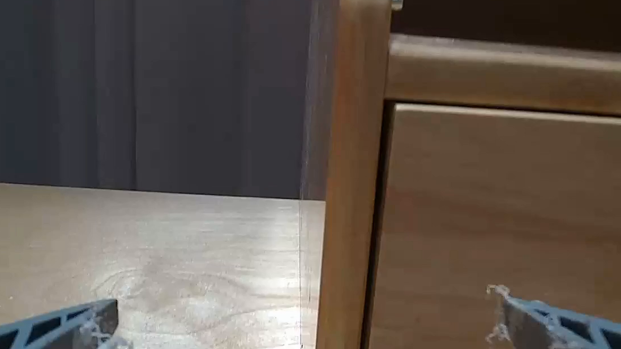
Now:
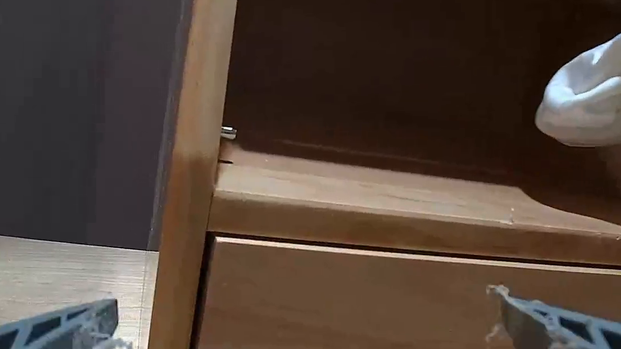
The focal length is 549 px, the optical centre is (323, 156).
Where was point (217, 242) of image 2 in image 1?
[397, 111]
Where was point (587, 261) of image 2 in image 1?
out of view
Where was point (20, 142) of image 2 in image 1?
[169, 116]
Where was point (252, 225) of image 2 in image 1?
[439, 89]
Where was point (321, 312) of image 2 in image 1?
[528, 195]
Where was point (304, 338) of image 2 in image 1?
[507, 228]
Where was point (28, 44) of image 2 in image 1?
[167, 20]
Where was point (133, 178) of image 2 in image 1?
[277, 143]
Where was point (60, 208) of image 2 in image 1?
[211, 177]
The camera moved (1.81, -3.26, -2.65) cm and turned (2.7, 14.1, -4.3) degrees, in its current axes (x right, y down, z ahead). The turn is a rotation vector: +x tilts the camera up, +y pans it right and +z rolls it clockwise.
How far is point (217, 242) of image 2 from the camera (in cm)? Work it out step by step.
In image 1: (397, 111)
Lens distortion: small
Corrected for the turn = (397, 111) rotated by (-2.7, -14.1, 4.3) degrees = (263, 138)
Parallax in y = 138 − 242 = -104 px
Pixels from centre = 138 − 156 = -18 px
Depth = (focal length × move down − pixels from centre × move ahead) ÷ parallax = (549 × (-3.26) − (-18) × (-2.65)) ÷ (-104) = (-1789.74 − 47.7) ÷ (-104) = -1837.44 ÷ (-104) = 17.7 cm
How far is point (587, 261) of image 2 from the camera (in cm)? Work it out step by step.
In image 1: out of view, so can't triangulate
Estimated depth ≈ 21.8 cm
